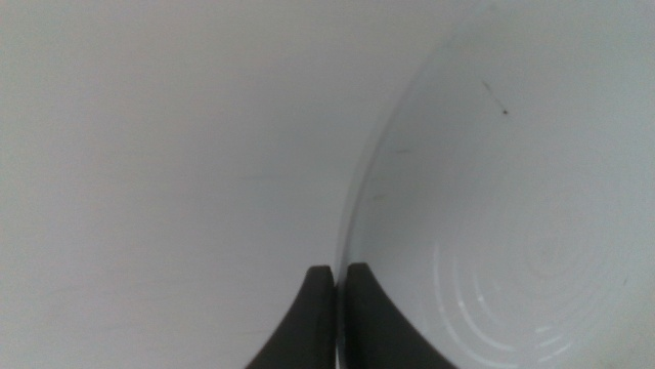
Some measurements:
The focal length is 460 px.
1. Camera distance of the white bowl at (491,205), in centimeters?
14.4 centimeters.
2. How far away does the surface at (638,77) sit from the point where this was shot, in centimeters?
14.4 centimeters.
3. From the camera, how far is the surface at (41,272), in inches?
7.6 inches.
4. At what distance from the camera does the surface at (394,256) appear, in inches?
5.5 inches.
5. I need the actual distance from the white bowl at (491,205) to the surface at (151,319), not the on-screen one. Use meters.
0.151 meters.
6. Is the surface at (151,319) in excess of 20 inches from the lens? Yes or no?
No.
